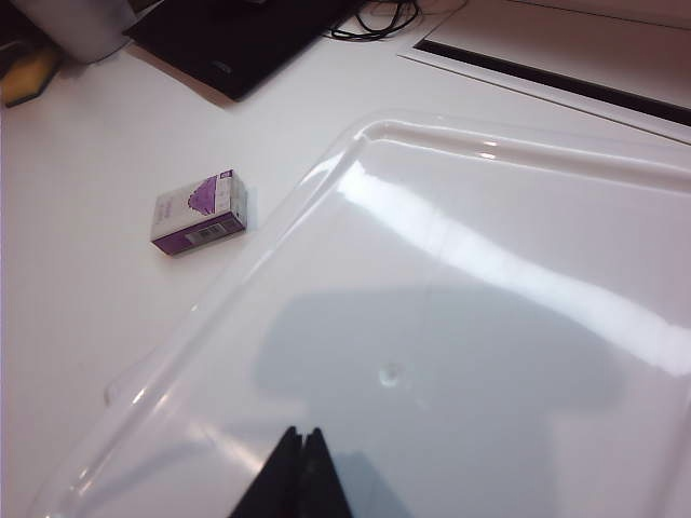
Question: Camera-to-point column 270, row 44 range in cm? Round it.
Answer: Its depth is about 54 cm.

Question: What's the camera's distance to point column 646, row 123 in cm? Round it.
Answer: About 34 cm.

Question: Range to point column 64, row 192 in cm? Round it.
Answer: About 55 cm.

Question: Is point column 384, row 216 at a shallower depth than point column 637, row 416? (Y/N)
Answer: N

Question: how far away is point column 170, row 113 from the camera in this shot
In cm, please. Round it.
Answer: I'd estimate 57 cm.

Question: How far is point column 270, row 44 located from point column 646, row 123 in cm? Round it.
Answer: The distance is about 38 cm.

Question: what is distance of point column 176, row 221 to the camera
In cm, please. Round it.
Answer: About 40 cm from the camera.

